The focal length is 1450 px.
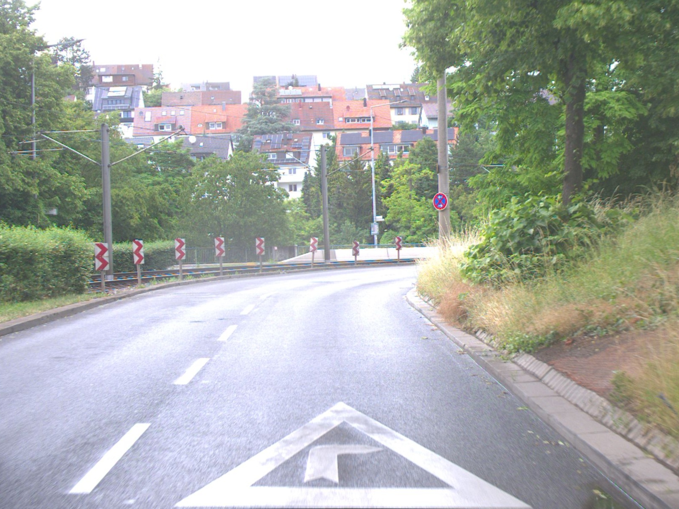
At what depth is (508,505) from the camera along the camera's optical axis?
8.48 meters

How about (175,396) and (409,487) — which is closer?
(409,487)

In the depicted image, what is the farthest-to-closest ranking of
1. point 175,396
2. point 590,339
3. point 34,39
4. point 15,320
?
point 34,39, point 15,320, point 590,339, point 175,396

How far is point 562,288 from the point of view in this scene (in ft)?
62.2

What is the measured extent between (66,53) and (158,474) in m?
69.8

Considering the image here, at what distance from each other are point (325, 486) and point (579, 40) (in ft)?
41.5

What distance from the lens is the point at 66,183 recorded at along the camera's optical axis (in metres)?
72.9

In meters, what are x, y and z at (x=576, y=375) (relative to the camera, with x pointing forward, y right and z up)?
(13.51, 2.20, -1.12)

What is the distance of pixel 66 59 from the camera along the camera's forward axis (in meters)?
76.9

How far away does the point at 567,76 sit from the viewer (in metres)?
21.9

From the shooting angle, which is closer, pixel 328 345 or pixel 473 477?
pixel 473 477

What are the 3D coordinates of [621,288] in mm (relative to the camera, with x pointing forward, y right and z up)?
(18655, 3622, -434)

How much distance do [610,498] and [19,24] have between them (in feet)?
221

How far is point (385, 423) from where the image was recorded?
39.4ft

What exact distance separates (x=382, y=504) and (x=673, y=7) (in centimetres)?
1285

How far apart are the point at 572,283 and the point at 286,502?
39.9ft

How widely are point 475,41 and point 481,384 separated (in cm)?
705

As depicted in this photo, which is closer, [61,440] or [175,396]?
[61,440]

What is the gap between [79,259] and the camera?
3246 centimetres

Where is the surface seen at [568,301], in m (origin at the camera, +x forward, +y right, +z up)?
(16.85, 2.66, -0.54)

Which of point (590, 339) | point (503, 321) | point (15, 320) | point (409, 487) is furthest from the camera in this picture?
point (15, 320)

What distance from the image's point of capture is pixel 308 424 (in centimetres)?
1209

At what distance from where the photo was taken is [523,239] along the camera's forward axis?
20.8m
